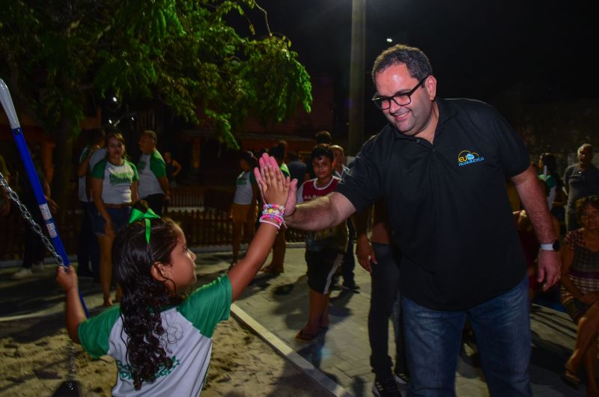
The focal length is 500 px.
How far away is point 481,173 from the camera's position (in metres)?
2.72

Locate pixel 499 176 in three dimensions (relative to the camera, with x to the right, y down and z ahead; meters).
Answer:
(1.13, -0.12, 2.82)

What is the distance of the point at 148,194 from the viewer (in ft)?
24.9

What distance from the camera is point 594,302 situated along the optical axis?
14.0 ft

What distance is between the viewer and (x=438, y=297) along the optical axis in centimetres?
278

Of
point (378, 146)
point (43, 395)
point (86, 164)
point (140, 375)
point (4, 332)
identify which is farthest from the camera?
point (86, 164)

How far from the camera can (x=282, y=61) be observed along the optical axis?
9836 mm

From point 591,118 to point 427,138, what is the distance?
72.2 feet

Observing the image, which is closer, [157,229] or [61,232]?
[157,229]

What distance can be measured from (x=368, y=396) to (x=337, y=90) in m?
32.4

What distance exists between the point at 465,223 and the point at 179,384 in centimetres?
166

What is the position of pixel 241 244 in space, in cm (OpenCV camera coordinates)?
(-130, 102, 1113)

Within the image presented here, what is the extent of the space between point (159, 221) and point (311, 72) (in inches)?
1189

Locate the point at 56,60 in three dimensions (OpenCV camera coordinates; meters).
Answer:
(-3.66, -2.07, 7.49)

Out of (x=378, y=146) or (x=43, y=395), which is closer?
(x=378, y=146)

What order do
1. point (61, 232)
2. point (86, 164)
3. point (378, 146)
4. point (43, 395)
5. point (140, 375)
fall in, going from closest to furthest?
point (140, 375) < point (378, 146) < point (43, 395) < point (86, 164) < point (61, 232)

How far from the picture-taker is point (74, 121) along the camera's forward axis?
8.25m

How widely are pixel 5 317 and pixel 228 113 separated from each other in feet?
21.1

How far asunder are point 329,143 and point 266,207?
5.94m

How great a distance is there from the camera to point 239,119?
37.2 ft

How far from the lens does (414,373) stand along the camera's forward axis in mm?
2912

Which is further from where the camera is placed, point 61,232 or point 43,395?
point 61,232

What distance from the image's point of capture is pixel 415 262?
2.86m
